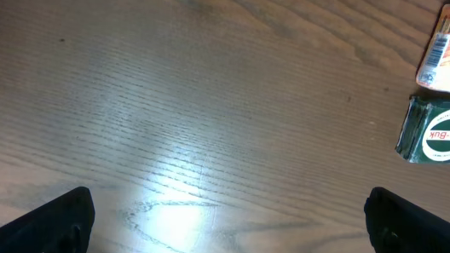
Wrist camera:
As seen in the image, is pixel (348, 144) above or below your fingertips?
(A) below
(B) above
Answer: (B) above
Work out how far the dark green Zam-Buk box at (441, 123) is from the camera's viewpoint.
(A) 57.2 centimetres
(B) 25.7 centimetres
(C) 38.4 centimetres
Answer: (B) 25.7 centimetres
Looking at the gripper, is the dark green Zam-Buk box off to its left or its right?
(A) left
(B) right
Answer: (B) right
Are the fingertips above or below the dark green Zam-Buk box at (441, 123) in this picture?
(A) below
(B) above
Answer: (A) below
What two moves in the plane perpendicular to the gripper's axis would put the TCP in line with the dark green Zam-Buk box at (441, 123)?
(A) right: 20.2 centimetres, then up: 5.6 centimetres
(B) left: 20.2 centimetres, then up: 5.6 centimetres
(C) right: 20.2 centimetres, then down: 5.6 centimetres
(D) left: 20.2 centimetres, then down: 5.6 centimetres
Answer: (C) right: 20.2 centimetres, then down: 5.6 centimetres
